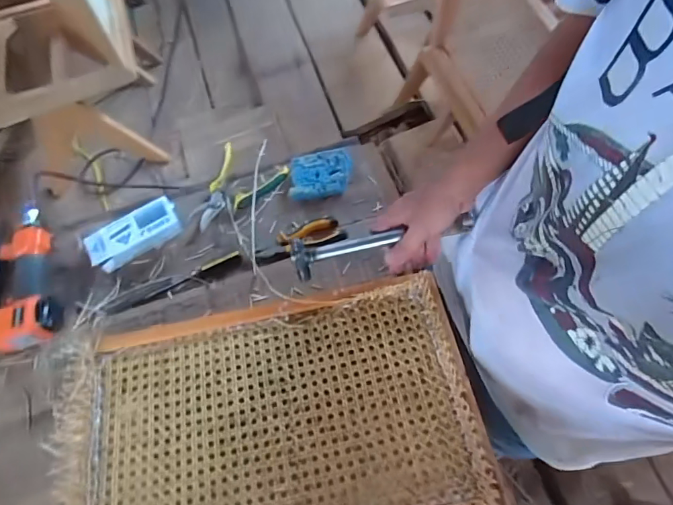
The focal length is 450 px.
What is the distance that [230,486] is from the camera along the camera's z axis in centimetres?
51.1

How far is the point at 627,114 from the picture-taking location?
0.22 m

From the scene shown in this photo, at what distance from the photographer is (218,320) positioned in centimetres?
60.5

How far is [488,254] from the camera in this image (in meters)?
0.41

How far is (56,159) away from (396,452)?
5.707ft

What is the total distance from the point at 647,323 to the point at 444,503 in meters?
0.33

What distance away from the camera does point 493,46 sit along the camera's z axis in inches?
49.33

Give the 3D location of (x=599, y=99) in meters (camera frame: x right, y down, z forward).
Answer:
(0.142, -0.083, 0.241)

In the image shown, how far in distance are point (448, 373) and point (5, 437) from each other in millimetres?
648

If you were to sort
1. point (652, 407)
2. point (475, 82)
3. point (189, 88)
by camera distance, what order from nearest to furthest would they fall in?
1. point (652, 407)
2. point (475, 82)
3. point (189, 88)

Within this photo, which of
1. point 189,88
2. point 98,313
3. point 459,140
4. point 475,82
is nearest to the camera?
point 98,313

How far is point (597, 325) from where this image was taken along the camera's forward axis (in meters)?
0.30

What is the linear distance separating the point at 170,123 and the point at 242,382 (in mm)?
1593

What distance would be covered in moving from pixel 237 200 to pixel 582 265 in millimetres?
614

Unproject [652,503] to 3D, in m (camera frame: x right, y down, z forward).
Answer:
(0.748, 0.596, 1.055)

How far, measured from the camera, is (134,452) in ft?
1.76

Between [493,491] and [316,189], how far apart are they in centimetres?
52.3

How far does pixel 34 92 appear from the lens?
1.37m

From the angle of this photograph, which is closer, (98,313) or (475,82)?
(98,313)

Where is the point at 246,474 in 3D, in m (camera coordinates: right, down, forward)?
(-0.105, 0.257, 0.517)

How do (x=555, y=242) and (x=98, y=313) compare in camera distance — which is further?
(x=98, y=313)

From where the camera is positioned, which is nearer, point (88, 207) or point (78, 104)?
point (78, 104)

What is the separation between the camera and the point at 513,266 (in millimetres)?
376
